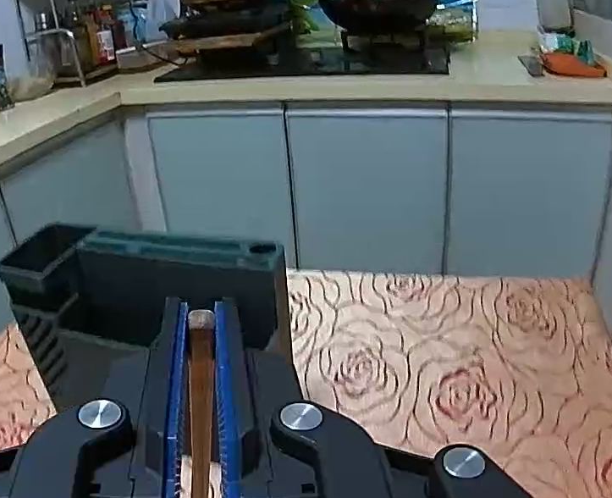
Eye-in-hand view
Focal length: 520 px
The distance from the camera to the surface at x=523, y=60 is 117.6 cm.
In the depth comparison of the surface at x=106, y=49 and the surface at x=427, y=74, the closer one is the surface at x=427, y=74.
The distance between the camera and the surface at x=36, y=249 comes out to 38.7 cm.
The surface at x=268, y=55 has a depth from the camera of 136.3 cm.
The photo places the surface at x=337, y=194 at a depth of 120.0 cm.
